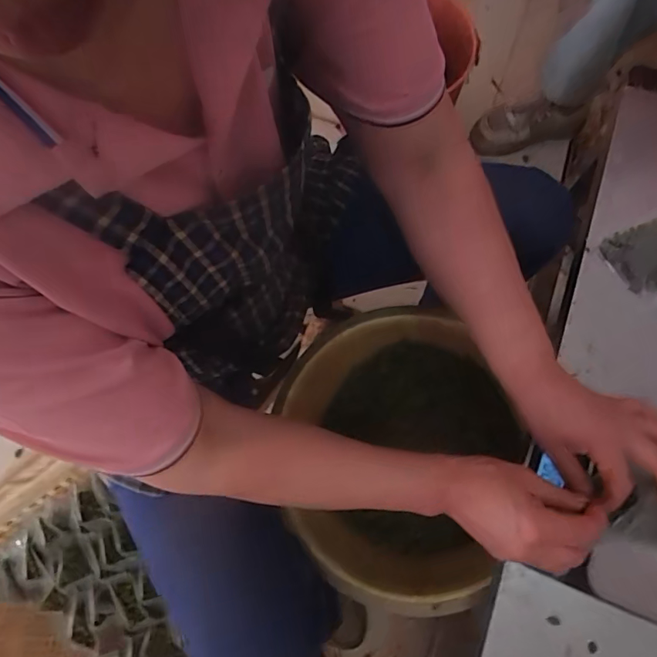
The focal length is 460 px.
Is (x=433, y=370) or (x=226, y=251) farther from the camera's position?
(x=433, y=370)

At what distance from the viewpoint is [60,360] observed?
23.8cm

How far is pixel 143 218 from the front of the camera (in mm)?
254

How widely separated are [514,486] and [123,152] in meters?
0.36

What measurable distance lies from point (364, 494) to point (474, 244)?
231 mm

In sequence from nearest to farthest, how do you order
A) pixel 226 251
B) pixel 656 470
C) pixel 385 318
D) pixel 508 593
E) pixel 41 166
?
pixel 41 166
pixel 226 251
pixel 656 470
pixel 508 593
pixel 385 318

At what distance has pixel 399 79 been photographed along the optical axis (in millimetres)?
340

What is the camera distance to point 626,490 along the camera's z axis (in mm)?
369

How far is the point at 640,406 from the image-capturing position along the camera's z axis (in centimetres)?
39.8

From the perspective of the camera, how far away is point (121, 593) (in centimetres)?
66.5

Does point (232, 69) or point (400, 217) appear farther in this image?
point (400, 217)

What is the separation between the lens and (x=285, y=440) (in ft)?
1.23

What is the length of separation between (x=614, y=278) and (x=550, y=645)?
0.39 metres

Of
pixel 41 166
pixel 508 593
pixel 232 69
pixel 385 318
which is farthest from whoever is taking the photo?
pixel 385 318

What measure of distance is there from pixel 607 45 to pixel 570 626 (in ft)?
2.98

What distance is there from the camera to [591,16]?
817mm

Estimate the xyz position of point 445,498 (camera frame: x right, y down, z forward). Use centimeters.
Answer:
(9.6, 14.0, 38.2)

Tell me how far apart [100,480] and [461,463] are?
53.8 cm

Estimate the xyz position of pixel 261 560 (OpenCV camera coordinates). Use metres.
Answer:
(-0.070, 0.243, 0.486)

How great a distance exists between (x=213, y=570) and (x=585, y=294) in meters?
0.51

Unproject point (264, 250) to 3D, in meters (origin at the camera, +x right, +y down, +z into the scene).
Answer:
(-0.048, -0.059, 0.349)

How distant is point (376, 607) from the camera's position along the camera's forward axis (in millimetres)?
847
